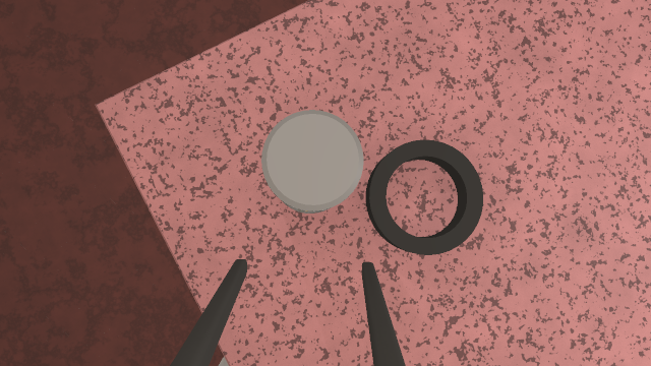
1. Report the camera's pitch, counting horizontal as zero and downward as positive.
84°
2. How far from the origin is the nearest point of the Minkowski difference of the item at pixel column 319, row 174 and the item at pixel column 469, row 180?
1.9 centimetres
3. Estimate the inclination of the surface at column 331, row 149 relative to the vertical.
90°
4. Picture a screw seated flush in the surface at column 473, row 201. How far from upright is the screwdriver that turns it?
0°
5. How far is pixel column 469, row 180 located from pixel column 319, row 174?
16.7 centimetres
